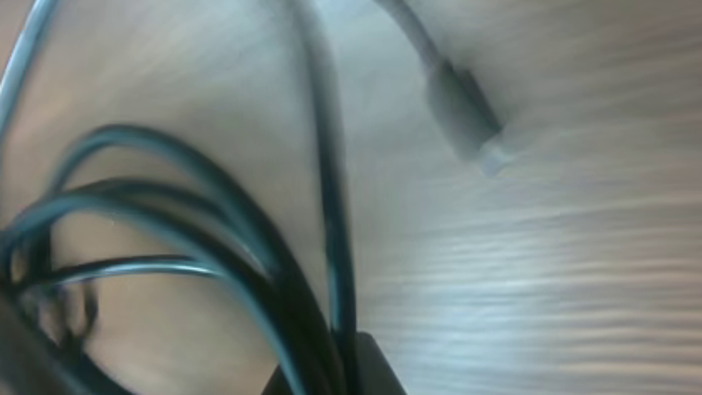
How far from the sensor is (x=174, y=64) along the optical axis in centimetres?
30.9

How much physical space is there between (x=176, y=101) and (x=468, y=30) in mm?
191

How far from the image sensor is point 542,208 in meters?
0.222

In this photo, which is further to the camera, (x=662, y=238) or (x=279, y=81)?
(x=279, y=81)

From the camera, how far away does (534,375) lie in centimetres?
26.3

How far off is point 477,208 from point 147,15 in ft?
0.705

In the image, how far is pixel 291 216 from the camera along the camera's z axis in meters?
0.310

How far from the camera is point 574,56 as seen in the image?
0.622 ft

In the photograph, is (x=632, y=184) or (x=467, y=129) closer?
(x=632, y=184)

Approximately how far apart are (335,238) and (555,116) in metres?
0.137

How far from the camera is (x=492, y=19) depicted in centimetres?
19.9

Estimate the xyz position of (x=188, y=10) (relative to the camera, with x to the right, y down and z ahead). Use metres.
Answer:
(-0.088, -0.101, 0.285)

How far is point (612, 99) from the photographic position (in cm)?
18.9

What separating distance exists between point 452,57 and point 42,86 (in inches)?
13.36

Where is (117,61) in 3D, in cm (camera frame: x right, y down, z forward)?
(-15.0, -8.8, 34.0)

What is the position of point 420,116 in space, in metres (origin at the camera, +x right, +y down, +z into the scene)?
(0.030, -0.035, 0.234)

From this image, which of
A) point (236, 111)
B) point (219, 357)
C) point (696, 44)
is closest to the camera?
point (696, 44)

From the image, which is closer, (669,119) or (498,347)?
(669,119)

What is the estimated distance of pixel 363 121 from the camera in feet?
0.830

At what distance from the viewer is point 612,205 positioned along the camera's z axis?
0.206 m

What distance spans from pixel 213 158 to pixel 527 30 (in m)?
0.202

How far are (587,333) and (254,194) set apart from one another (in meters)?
0.188

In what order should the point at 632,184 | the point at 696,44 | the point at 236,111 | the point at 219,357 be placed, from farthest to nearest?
1. the point at 219,357
2. the point at 236,111
3. the point at 632,184
4. the point at 696,44
